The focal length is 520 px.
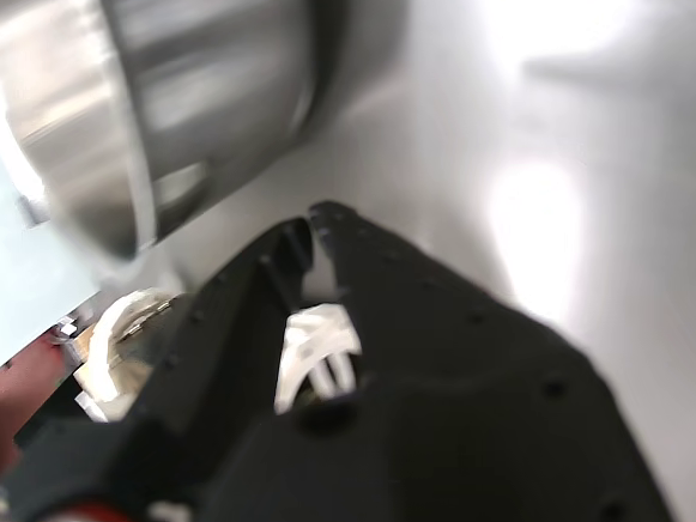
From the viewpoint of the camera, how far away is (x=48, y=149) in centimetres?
26.1

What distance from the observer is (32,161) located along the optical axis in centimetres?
25.7

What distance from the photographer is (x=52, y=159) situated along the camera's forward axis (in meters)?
0.261

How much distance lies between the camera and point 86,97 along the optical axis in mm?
273

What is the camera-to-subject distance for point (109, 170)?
26.6 centimetres
